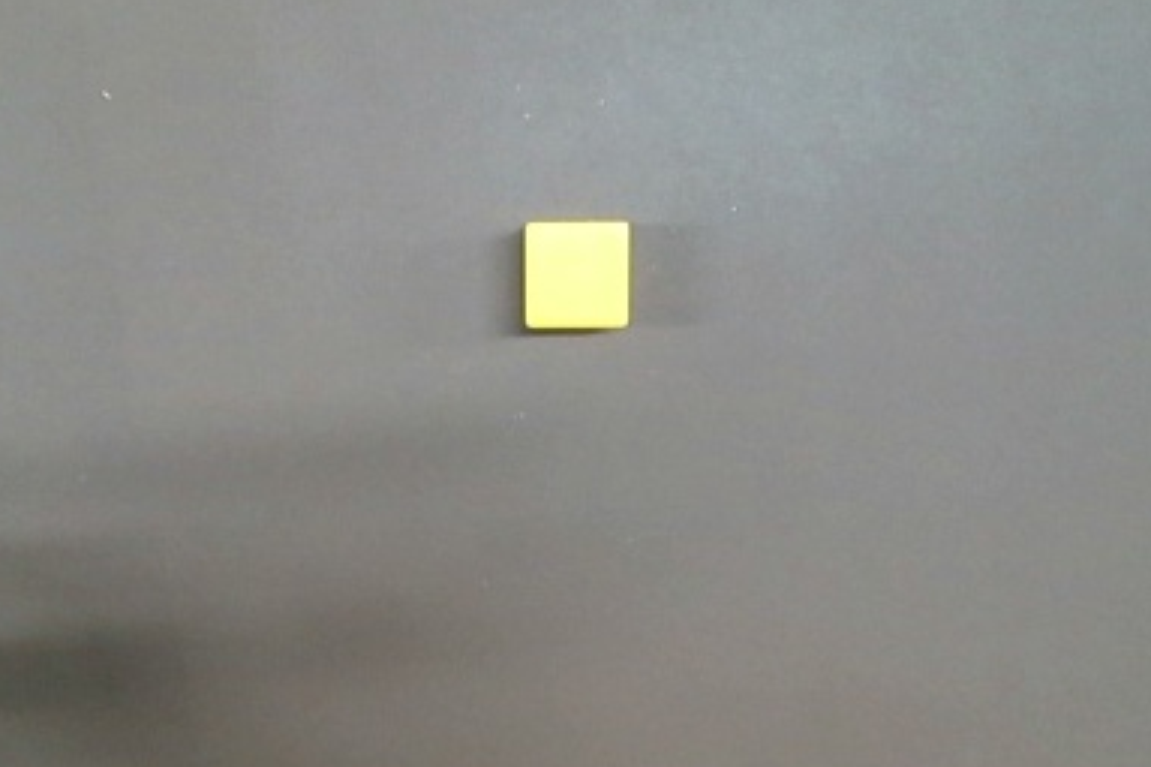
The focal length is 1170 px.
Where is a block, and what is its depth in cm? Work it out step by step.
Position in the image: (575, 278)
Endpoints: (521, 276), (632, 276)
Size in pixels = 632 - 521 = 111 px
Real size ≈ 5.3 cm
Distance from the camera = focal length × real size / size in pixels = 1170 × 5.3 / 111 = 55.9 cm
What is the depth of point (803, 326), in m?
0.60
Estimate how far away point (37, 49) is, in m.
0.58
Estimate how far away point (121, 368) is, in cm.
61.7
